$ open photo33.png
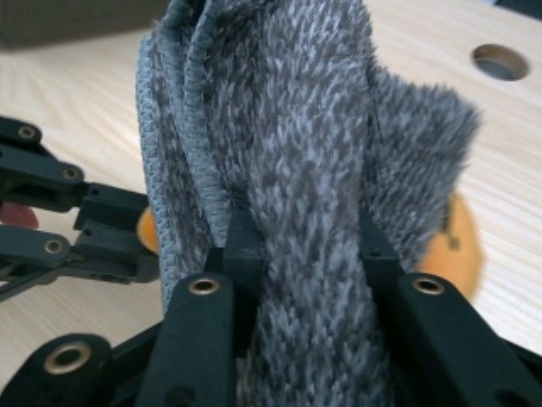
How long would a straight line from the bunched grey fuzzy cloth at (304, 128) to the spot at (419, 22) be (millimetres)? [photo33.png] 354mm
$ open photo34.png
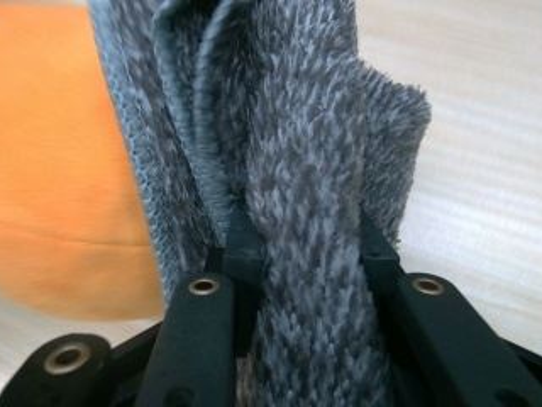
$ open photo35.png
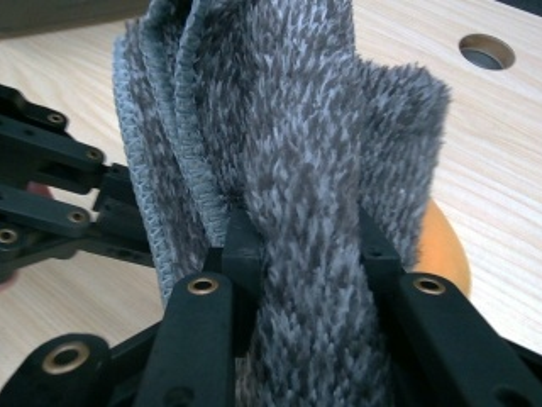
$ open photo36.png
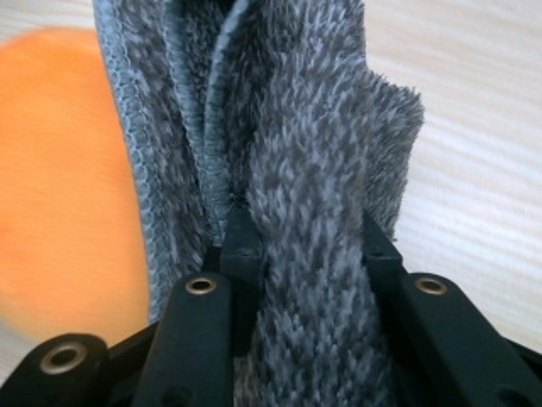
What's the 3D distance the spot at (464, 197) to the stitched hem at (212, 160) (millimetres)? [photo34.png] 155mm
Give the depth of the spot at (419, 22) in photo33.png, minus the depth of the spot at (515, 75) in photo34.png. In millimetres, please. 131mm
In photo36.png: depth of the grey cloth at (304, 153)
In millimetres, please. 77mm
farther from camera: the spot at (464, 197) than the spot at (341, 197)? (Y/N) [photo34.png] Y
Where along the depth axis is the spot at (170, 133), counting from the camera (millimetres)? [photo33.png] 93mm
